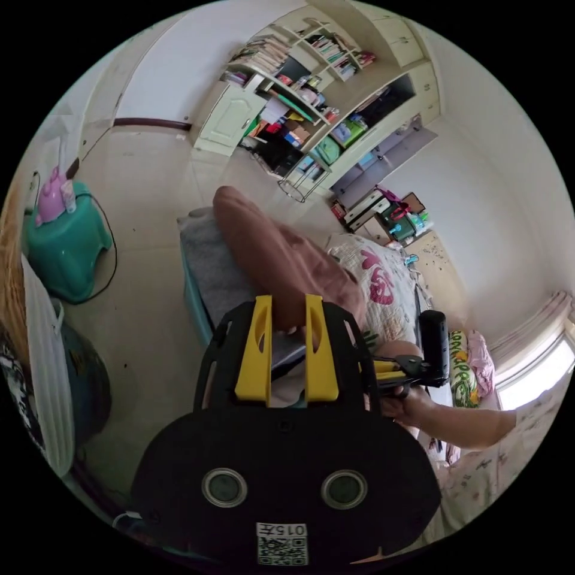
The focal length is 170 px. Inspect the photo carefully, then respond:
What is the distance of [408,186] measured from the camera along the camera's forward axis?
2267 millimetres

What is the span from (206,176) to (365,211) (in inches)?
98.65

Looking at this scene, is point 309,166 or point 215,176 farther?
point 309,166

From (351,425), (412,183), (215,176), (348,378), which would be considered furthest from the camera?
(412,183)

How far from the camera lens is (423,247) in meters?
2.33

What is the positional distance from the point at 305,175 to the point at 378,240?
5.727ft

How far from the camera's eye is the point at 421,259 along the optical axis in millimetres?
2388

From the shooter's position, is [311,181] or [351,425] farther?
[311,181]

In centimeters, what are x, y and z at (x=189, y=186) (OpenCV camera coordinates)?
(-94.4, -101.4, 123.7)

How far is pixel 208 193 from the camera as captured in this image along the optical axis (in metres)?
1.34

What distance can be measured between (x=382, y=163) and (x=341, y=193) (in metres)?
1.17

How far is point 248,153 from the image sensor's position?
227.8 centimetres

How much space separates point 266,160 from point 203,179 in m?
1.49

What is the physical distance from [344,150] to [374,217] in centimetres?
135.3

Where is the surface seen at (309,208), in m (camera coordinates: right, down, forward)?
(0.325, -1.350, 2.455)

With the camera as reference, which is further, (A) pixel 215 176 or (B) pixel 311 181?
(B) pixel 311 181

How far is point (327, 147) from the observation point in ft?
6.97

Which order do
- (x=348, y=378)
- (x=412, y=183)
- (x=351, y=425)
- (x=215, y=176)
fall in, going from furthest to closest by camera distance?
(x=412, y=183) → (x=215, y=176) → (x=348, y=378) → (x=351, y=425)

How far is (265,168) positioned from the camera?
2259mm

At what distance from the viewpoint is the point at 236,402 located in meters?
0.06

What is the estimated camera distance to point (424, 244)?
2.31 metres

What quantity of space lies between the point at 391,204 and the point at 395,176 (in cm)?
78.5

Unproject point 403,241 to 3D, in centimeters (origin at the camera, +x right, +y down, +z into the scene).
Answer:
(196.4, -88.2, 239.4)
